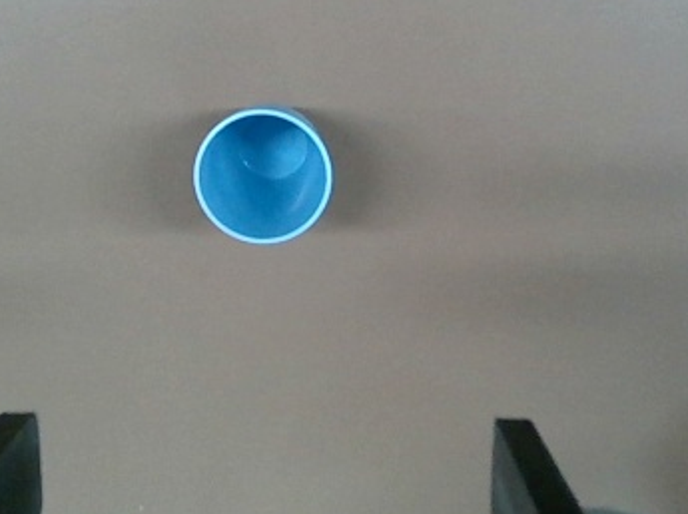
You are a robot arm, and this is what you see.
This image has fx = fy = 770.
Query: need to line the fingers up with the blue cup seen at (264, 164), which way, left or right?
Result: Left.
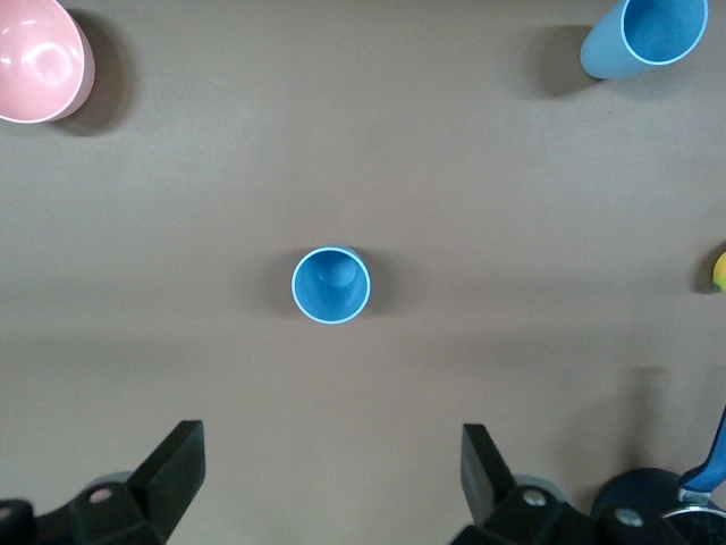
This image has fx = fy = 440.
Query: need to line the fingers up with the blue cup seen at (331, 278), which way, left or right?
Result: Left.
